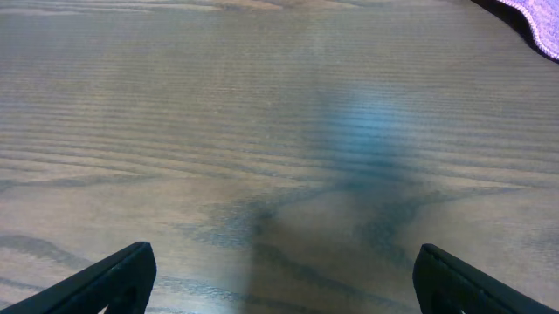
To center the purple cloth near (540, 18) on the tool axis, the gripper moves 8.6 inches to the right and 2.9 inches up.
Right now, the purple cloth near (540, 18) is 11.9 inches from the gripper tips.
